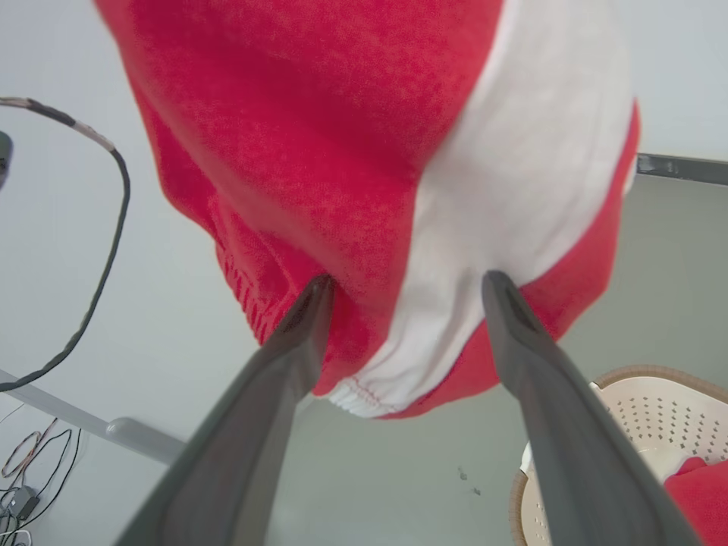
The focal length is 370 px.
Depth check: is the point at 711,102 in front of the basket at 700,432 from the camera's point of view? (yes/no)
No.
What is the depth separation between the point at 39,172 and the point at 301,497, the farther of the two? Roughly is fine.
0.16 m.
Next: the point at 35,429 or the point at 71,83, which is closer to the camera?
The point at 71,83.
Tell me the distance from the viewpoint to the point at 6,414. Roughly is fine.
1.46 m.
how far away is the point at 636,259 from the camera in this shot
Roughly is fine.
0.68 m.
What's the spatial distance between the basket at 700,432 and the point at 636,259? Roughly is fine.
0.45 m.
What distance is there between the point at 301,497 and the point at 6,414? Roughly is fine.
1.52 m.
